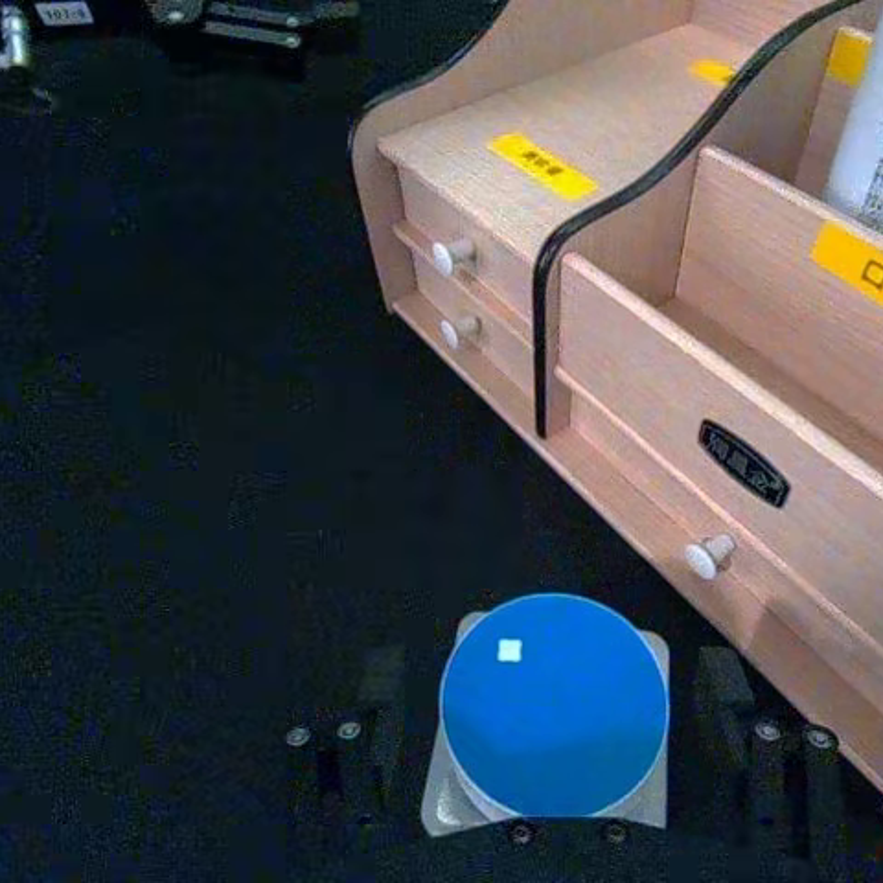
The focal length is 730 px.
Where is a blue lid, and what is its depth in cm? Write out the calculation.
Position in the image: (554, 707)
Edges: (440, 705), (668, 705)
Span in pixels = 668 − 440 = 228 px
Real span ≈ 5.3 cm
Depth = focal length × real span ÷ span in pixels = 730 × 5.3 ÷ 228 = 17.0 cm
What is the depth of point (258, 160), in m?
0.433
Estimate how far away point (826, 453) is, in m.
0.168
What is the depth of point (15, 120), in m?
0.475
